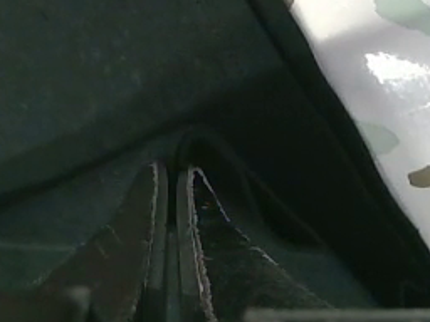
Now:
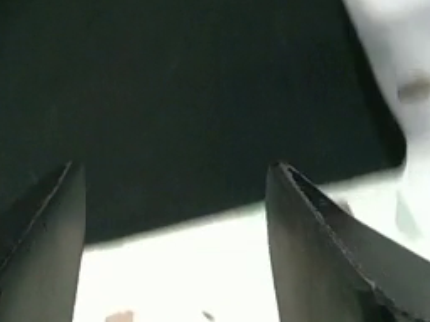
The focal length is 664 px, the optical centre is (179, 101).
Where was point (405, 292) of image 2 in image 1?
on the gripper
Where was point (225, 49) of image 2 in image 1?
[220, 132]
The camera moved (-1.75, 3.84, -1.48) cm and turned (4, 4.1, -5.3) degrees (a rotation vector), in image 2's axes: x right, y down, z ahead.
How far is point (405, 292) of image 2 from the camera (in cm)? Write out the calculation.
In image 1: it moves with the camera, so can't triangulate
Depth by eye ≈ 7.8 cm
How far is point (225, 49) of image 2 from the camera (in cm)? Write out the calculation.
In image 1: (220, 132)
Lens distortion: small
Corrected for the turn = (220, 132) rotated by (-4, -4.1, 5.3) degrees = (167, 180)
Shift in y = 180 - 49 = 131 px
Pixels from centre = 180 - 101 = 79 px
Depth = (focal length · move down - pixels from centre · move ahead) / shift = (664 · 3.84 - 79 · (-1.48)) / 131 = (2549.76 - (-116.92)) / 131 = 2666.68 / 131 = 20.4 cm
